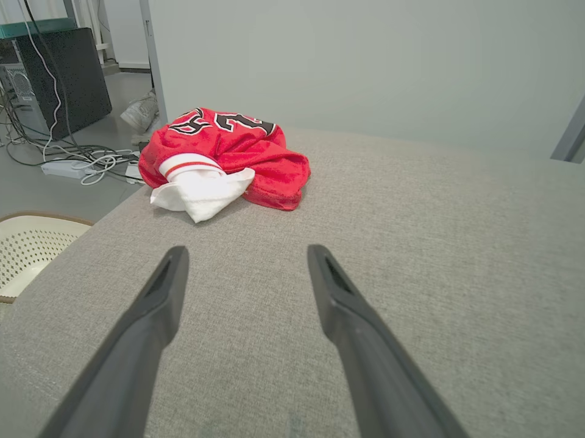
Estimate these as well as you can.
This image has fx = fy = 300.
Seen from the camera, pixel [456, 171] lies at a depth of 36.6 cm.
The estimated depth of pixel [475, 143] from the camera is 72.6 cm.
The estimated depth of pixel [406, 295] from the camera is 21.2 cm.
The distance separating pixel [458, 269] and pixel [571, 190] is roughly 21.5 cm.
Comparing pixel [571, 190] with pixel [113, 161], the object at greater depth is pixel [113, 161].
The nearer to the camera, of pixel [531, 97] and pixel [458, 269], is pixel [458, 269].
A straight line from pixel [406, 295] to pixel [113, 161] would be 128.8 cm long.
